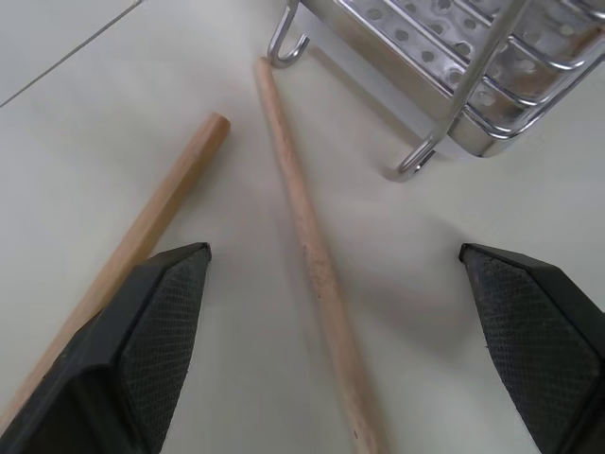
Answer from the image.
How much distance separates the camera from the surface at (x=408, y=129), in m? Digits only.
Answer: 0.116
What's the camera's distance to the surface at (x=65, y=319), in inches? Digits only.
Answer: 3.9
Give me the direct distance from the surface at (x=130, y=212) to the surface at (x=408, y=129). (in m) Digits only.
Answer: 0.087
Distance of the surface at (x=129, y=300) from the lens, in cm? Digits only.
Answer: 6.6
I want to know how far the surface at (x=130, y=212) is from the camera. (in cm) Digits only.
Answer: 11.0
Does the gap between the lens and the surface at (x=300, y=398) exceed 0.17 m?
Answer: no
